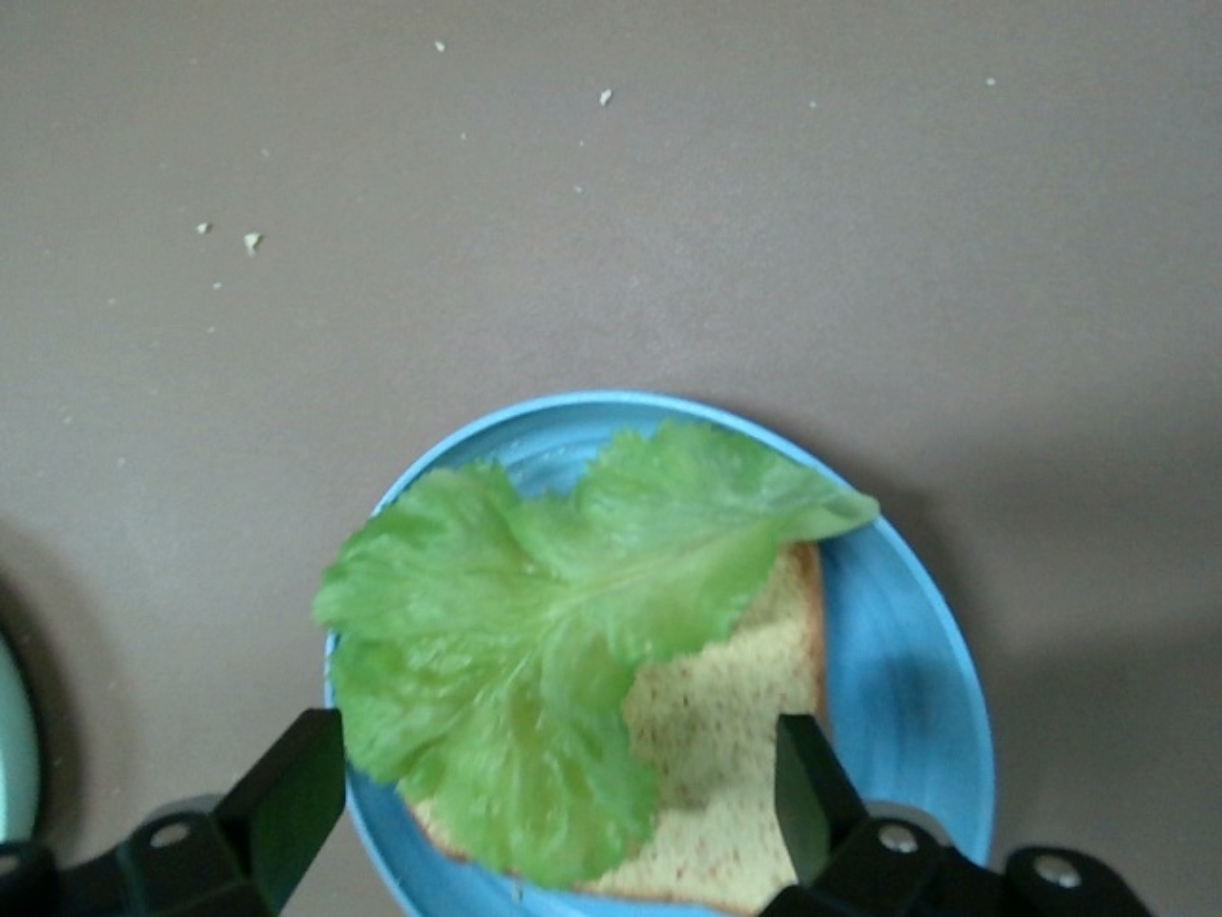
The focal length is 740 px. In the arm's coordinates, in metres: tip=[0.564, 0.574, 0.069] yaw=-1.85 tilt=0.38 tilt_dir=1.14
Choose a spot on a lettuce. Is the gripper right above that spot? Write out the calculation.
Lettuce: at (493, 616)
Going straight down, the gripper lands at: (608, 691)
Gap right in the image ≈ -0.037 m
Gap up in the image ≈ 0.014 m
Image right, in the arm's axes = (cos(yaw), sin(yaw)) = (cos(-1.85), sin(-1.85)) = (-0.276, -0.961)
Image up, in the arm's axes = (-sin(yaw), cos(yaw)) = (0.961, -0.276)
Move = gap right × image right + gap up × image up = -0.037 × (-0.276, -0.961) + 0.014 × (0.961, -0.276) = (0.024, 0.032) m
New position = tip + move = (0.564, 0.574) + (0.024, 0.032) = (0.588, 0.606) m
Distance to move = √(0.024² + 0.032²) = 0.040 m
Lined up (within 0.02 m)? 0.040 ≥ 0.02, so no
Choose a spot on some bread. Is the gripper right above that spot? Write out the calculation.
Bread: at (701, 711)
Going straight down, the gripper lands at: (608, 691)
Gap right in the image ≈ 0.018 m
Gap up in the image ≈ -0.012 m
Image right, in the arm's axes = (cos(yaw), sin(yaw)) = (cos(-1.85), sin(-1.85)) = (-0.276, -0.961)
Image up, in the arm's axes = (-sin(yaw), cos(yaw)) = (0.961, -0.276)
Move = gap right × image right + gap up × image up = 0.018 × (-0.276, -0.961) + (-0.012) × (0.961, -0.276) = (-0.017, -0.014) m
New position = tip + move = (0.564, 0.574) + (-0.017, -0.014) = (0.547, 0.560) m
Distance to move = √((-0.017)² + (-0.014)²) = 0.022 m
Lined up (within 0.02 m)? 0.022 ≥ 0.02, so no
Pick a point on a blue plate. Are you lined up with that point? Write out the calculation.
Blue plate: at (913, 744)
Going straight down, the gripper lands at: (608, 691)
Gap right in the image ≈ 0.073 m
Gap up in the image ≈ -0.018 m
Image right, in the arm's axes = (cos(yaw), sin(yaw)) = (cos(-1.85), sin(-1.85)) = (-0.276, -0.961)
Image up, in the arm's axes = (-sin(yaw), cos(yaw)) = (0.961, -0.276)
Move = gap right × image right + gap up × image up = 0.073 × (-0.276, -0.961) + (-0.018) × (0.961, -0.276) = (-0.037, -0.065) m
New position = tip + move = (0.564, 0.574) + (-0.037, -0.065) = (0.527, 0.509) m
Distance to move = √((-0.037)² + (-0.065)²) = 0.075 m
Lined up (within 0.02 m)? 0.075 ≥ 0.02, so no
